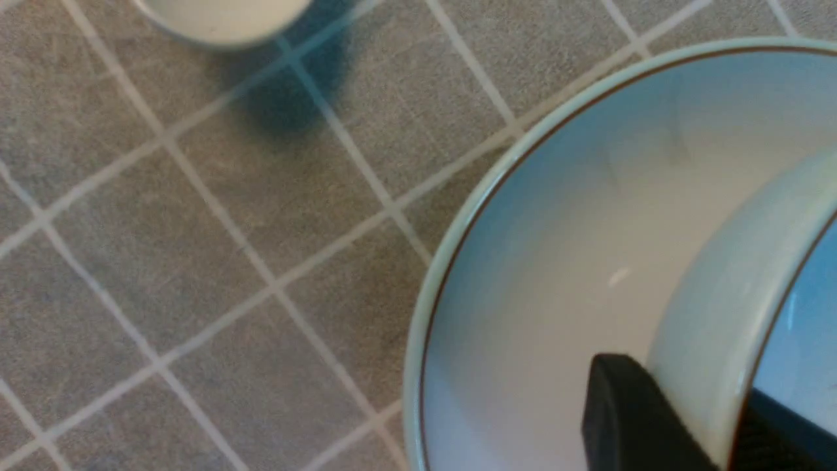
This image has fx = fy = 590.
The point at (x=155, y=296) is 0 in above the table.
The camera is 6 in above the table.
